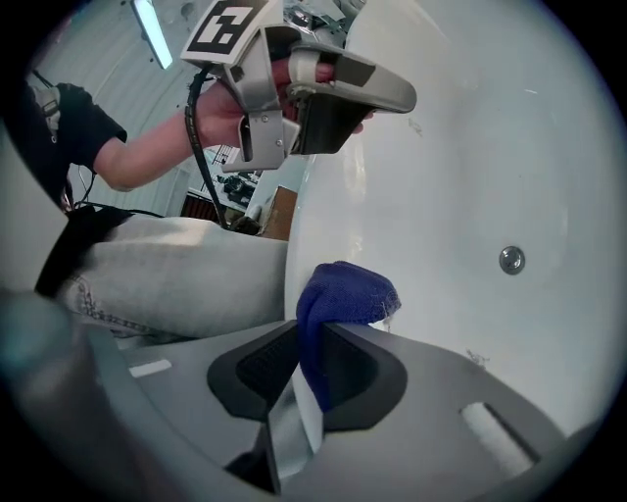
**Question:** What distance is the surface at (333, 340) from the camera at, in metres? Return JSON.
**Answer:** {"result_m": 0.088}

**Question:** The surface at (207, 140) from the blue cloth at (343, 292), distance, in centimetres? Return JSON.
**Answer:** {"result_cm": 18.5}

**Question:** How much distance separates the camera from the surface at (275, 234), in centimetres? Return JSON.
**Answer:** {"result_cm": 78.7}

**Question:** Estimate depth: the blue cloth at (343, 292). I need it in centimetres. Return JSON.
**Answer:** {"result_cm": 10.8}

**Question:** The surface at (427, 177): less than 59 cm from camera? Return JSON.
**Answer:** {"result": true}

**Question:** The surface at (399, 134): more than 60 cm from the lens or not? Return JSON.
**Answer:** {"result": false}

